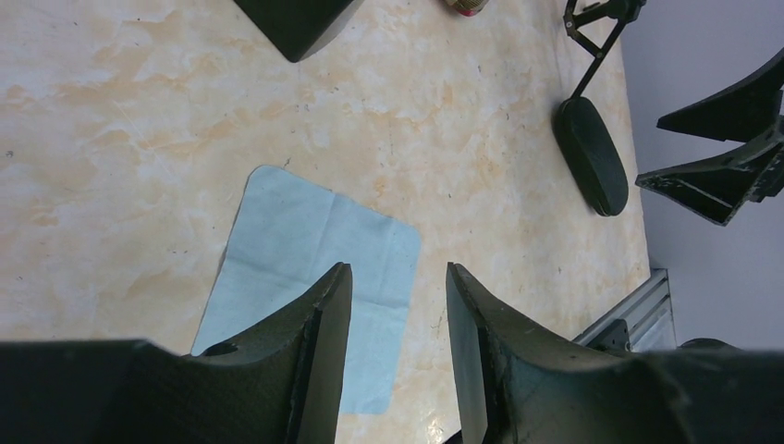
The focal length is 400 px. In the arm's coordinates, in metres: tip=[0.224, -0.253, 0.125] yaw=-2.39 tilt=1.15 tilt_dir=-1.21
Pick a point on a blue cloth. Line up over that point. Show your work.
Blue cloth: pixel (306, 250)
Going straight down, the gripper lands at: (272, 274)
Offset right in the picture ≈ 0.021 m
Offset up in the picture ≈ 0.015 m
Picture right, in the arm's axes = (cos(yaw), sin(yaw)) = (cos(-2.39), sin(-2.39)) = (-0.731, -0.683)
Picture up, in the arm's axes = (-sin(yaw), cos(yaw)) = (0.683, -0.731)
Move = offset right × picture right + offset up × picture up = 0.021 × (-0.731, -0.683) + 0.015 × (0.683, -0.731) = (-0.005, -0.025) m
Target = tip + move = (0.224, -0.253) + (-0.005, -0.025) = (0.219, -0.278) m
Distance to move = √((-0.005)² + (-0.025)²) = 0.025 m
Already lined up (within 0.02 m)? 0.025 ≥ 0.02, so no
